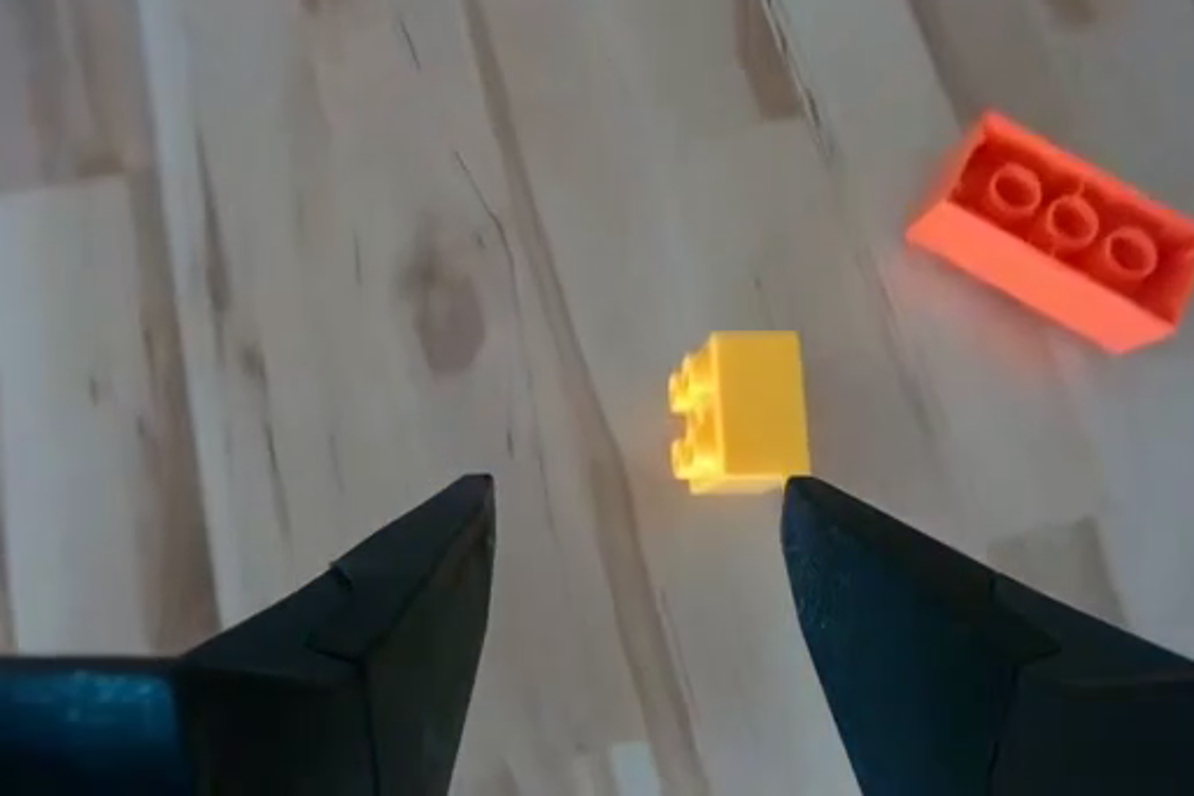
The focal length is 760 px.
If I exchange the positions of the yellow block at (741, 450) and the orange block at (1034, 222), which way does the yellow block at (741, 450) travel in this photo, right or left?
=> Right
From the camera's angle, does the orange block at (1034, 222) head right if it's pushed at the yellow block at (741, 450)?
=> No
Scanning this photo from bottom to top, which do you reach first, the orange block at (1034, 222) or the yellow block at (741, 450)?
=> The yellow block
